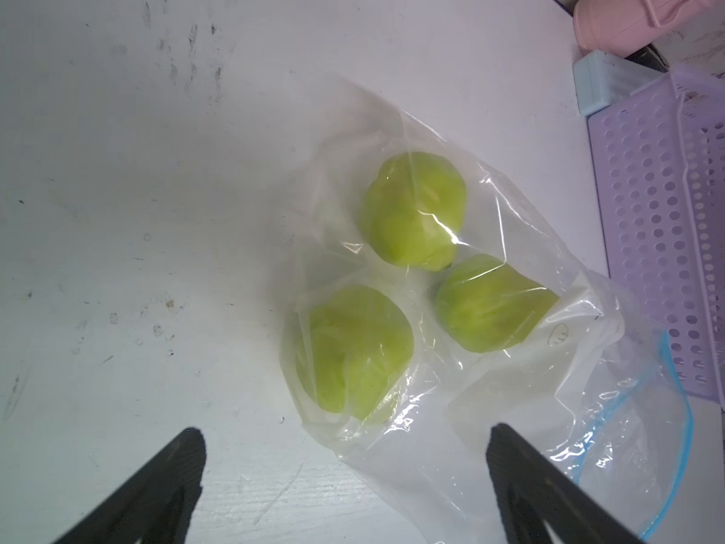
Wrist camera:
**Question:** distance camera the spot at pixel (113, 458)
**Answer:** 0.158 m

**Question:** Which one is more in the foreground, the spot at pixel (65, 403) or the spot at pixel (530, 81)?
**Answer:** the spot at pixel (65, 403)

**Question:** What depth would a depth sensor at the camera report for the spot at pixel (8, 18)?
**Answer:** 0.149 m

**Question:** the depth at the spot at pixel (37, 259)?
**Answer:** 0.149 m

**Question:** What's the as-the-crow-flies distance from the spot at pixel (92, 311) to the spot at pixel (65, 403)?
**Answer:** 0.045 m

**Question:** Please report the distance between the lens and the spot at pixel (92, 311).
**Answer:** 0.158 m

